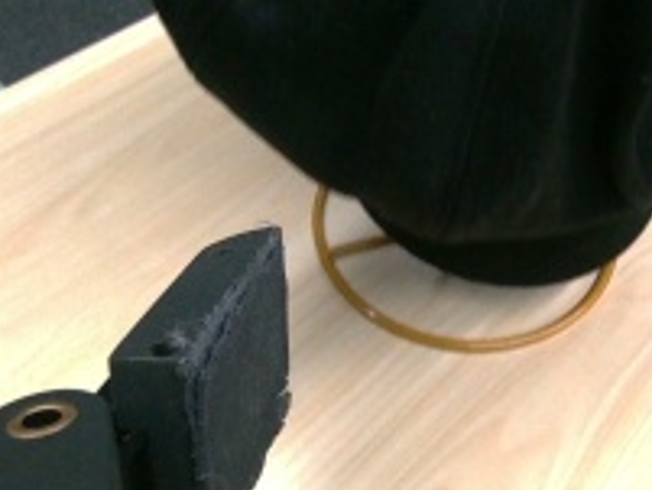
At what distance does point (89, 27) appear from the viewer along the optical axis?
1.571 m

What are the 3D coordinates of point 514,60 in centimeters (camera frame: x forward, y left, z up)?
(17.2, -4.8, 4.7)

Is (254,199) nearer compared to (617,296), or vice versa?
(617,296)

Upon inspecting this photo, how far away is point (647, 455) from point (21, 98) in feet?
1.291

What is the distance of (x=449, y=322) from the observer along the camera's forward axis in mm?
332

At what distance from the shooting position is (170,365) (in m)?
0.071

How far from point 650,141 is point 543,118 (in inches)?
2.09

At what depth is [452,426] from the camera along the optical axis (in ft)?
0.989

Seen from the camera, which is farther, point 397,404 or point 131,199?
point 131,199

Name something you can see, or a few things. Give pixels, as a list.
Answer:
- cap [462, 24]

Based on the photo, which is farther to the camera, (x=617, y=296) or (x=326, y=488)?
(x=617, y=296)

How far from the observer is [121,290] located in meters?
0.356

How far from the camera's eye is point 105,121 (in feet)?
1.402

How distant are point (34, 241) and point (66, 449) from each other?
0.336 metres

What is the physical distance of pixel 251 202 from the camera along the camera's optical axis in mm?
384

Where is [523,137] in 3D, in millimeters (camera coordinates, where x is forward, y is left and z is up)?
(184, -53, 29)

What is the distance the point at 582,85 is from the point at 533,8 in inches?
1.19

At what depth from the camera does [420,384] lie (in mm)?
314
